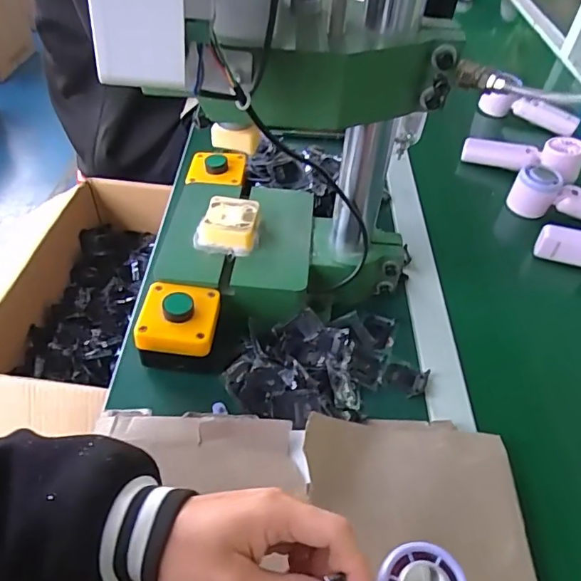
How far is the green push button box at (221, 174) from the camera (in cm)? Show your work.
Edge pixels: (188, 168), (245, 170)
True span ≈ 7.0 cm
Apparent span = √((245 - 188)² + (170 - 168)²) = 57 px
Focal length ≈ 500 px
Distance from the camera = focal length · true span / apparent span = 500 · 7.0 / 57 = 61.4 cm
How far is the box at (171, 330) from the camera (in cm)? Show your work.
Edge pixels: (135, 323), (217, 323)
True span ≈ 7.9 cm
Apparent span = 217 - 135 = 82 px
Distance from the camera = focal length · true span / apparent span = 500 · 7.9 / 82 = 48.2 cm
